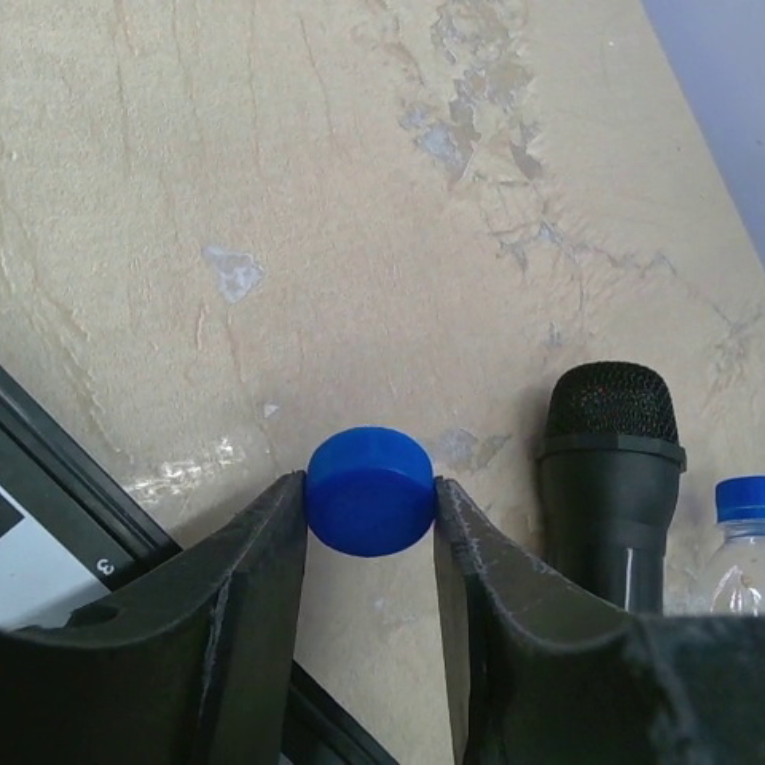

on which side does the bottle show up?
right

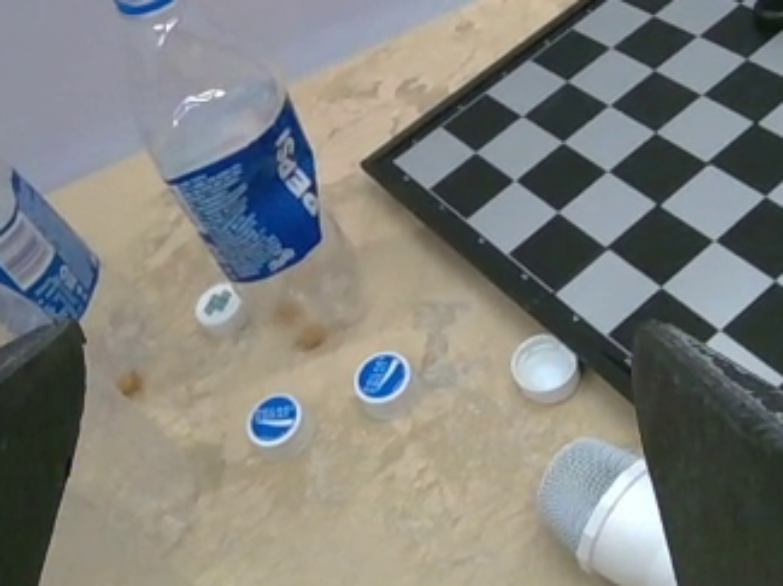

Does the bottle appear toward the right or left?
left

